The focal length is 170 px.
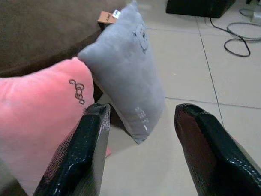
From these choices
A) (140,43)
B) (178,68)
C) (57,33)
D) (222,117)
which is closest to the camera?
(57,33)

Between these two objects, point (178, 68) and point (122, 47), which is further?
point (178, 68)

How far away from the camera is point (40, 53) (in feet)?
1.247

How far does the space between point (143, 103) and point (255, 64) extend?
73.5 centimetres

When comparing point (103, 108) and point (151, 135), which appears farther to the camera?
point (151, 135)

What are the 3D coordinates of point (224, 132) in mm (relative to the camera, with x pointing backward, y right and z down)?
(-66, 35, 13)

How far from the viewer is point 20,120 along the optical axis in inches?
12.61

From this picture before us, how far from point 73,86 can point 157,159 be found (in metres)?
0.374

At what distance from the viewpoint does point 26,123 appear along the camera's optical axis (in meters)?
0.326

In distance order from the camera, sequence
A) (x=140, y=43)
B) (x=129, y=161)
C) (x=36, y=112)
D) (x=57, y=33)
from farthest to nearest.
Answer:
(x=129, y=161) > (x=140, y=43) > (x=57, y=33) > (x=36, y=112)

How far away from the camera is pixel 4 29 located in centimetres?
36.8

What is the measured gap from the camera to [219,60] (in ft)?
3.001

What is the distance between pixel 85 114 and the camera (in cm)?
7.6

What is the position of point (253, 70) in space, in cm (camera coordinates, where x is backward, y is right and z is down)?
(-87.1, 61.3, -13.4)

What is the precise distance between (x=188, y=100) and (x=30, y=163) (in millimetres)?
605

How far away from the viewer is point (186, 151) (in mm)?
89

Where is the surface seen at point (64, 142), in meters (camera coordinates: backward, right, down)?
(-0.066, -0.025, 0.017)

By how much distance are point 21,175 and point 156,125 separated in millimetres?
439

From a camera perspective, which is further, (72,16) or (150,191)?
(150,191)

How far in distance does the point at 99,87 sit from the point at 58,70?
0.415 feet

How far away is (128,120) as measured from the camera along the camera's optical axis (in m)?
0.547

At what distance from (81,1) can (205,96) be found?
0.601 meters

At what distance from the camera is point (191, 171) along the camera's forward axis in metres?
0.082
